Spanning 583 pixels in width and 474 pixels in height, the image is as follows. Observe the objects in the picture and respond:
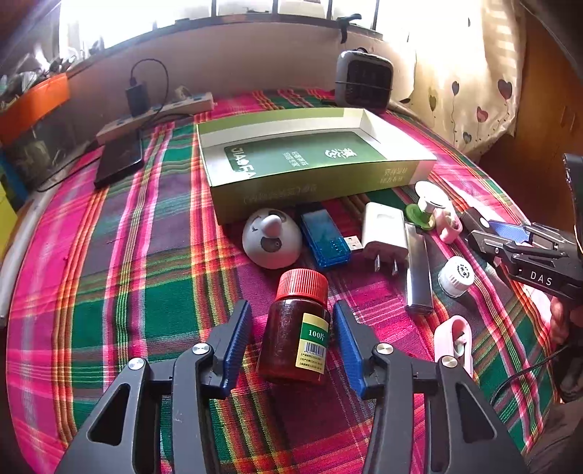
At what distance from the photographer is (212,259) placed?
14.4 cm

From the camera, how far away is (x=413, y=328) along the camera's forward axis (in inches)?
4.77

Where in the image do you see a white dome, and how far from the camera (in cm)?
(271, 239), 13.6 cm

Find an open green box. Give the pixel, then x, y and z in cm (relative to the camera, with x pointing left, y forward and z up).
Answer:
[306,160], at (-1.7, 22.4, 9.2)

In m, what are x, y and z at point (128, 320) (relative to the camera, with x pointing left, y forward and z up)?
(0.104, 0.112, -0.046)

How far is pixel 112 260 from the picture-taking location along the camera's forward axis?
0.456 feet

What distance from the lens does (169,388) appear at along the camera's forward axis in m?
0.060

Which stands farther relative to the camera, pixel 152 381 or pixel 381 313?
pixel 381 313

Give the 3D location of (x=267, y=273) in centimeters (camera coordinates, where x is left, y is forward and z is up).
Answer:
(1.4, 14.1, -1.6)

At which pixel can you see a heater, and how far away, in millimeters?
(364, 78), 317 millimeters

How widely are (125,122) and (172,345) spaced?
0.428 meters

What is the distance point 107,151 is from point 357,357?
1.318 feet

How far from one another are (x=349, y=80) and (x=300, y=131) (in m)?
0.190

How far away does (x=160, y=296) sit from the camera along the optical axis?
0.126m

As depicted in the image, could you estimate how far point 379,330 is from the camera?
120 mm

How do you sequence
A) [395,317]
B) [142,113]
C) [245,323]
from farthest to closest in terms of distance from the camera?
[142,113] > [395,317] > [245,323]

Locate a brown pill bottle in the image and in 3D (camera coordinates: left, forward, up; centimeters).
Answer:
(295,332), at (-0.2, 9.3, -3.6)

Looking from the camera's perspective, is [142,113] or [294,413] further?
[142,113]

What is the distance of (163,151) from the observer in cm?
23.9

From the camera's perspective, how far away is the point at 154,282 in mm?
131

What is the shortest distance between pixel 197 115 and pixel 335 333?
0.401 m
